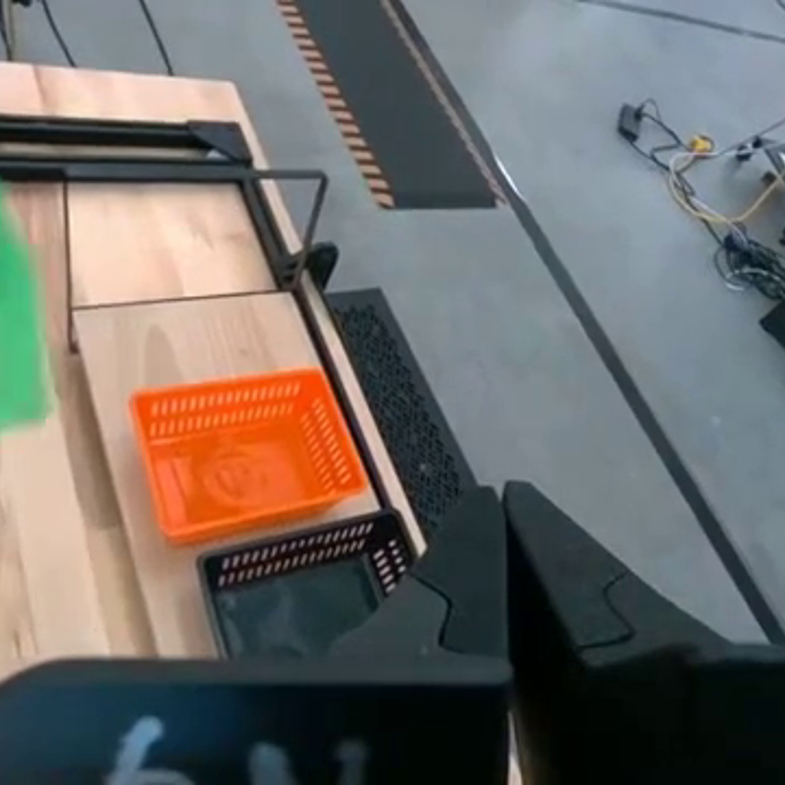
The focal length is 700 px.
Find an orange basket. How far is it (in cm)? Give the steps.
Position in the image: (249, 456)
Endpoints: (147, 470), (348, 430)
Size in the image = √((348 − 147)² + (470 − 430)²) = 205 px
True size ≈ 15.7 cm
Distance from the camera = focal length × true size ÷ size in the image = 700 × 15.7 ÷ 205 = 53.6 cm
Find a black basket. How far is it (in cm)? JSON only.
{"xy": [297, 587], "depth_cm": 54.0}
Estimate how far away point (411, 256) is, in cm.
224.0
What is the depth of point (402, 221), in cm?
232.1
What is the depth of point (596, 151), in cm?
308.2
